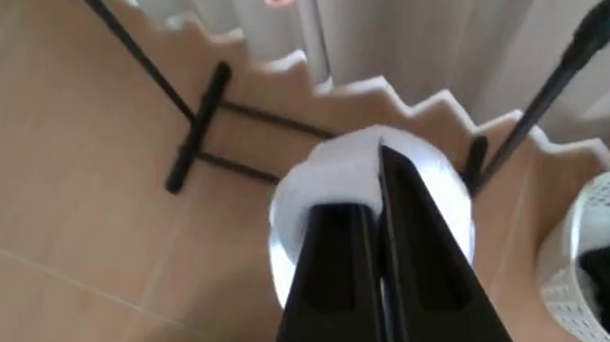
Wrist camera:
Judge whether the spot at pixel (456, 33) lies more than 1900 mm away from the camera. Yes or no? No.
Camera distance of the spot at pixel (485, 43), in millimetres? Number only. 1004
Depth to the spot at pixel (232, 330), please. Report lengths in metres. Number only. 1.214
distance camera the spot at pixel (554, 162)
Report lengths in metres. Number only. 1.241
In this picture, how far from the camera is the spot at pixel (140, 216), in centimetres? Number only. 135.6
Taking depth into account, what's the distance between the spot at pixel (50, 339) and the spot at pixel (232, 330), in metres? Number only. 0.475
